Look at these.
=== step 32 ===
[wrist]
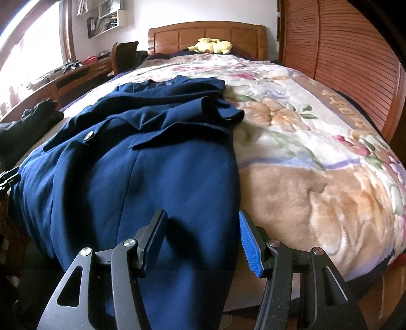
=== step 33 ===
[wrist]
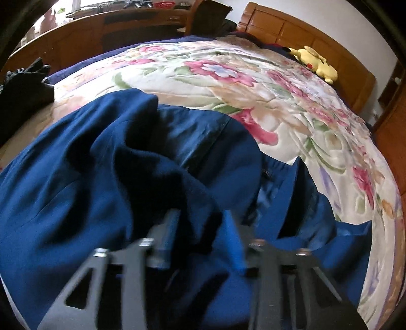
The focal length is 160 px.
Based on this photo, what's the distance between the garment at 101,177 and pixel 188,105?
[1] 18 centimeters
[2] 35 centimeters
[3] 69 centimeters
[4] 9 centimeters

1

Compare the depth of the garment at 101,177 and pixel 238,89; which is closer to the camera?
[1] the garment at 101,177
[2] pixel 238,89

1

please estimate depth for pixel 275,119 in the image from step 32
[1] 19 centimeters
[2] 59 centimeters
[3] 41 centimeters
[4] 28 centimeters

4

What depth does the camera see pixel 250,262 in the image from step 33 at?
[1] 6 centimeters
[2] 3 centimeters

1

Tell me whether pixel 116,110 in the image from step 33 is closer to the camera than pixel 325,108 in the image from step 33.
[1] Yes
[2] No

1

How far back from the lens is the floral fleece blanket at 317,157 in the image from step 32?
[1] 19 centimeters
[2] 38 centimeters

1

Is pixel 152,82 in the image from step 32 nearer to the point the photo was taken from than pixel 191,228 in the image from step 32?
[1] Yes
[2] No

2

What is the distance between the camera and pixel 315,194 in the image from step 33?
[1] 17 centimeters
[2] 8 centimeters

1

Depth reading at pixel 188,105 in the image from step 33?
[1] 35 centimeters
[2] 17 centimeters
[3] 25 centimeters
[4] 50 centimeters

3

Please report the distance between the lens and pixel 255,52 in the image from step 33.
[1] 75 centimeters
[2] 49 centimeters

1

